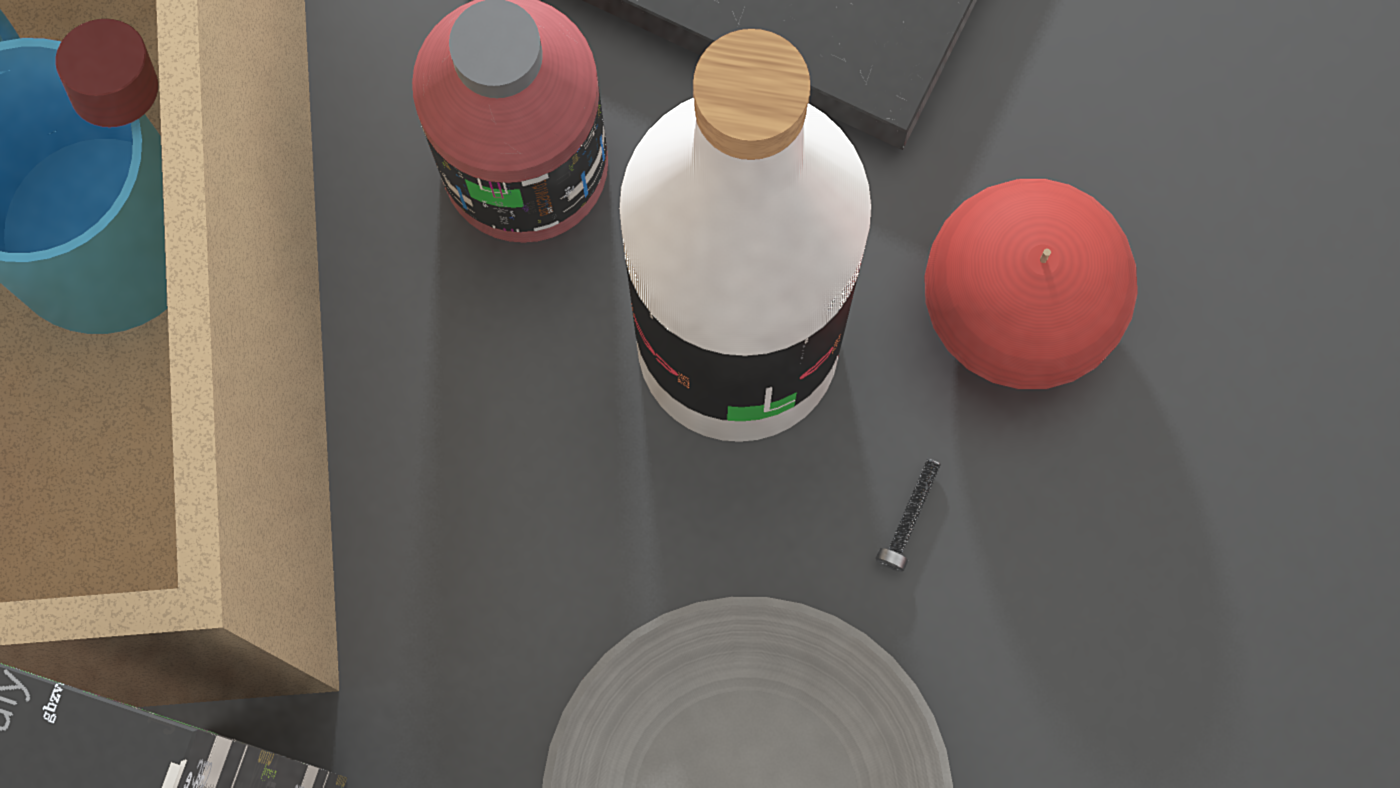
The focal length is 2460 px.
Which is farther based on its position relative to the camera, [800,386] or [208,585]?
[800,386]

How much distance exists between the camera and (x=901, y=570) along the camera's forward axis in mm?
900

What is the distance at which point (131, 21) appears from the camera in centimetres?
94.9

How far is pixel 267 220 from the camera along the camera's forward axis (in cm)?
82.0

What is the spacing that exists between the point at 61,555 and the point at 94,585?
0.056 feet

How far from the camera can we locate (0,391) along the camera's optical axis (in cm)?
92.0

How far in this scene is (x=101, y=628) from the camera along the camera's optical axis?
2.245ft

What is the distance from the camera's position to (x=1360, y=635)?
90.3 centimetres

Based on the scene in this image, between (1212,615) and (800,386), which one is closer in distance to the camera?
(800,386)

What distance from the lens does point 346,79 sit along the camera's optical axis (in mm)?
947

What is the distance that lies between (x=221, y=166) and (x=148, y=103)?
94mm

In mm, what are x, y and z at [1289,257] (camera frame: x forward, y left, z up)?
(931, -223, 52)

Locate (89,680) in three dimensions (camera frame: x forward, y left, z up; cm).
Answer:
(79.4, 19.7, -9.3)

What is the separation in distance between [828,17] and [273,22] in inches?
8.19

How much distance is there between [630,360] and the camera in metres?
0.924

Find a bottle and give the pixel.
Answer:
(743,243)

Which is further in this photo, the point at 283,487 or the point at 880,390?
the point at 880,390

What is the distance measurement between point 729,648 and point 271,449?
0.193 meters
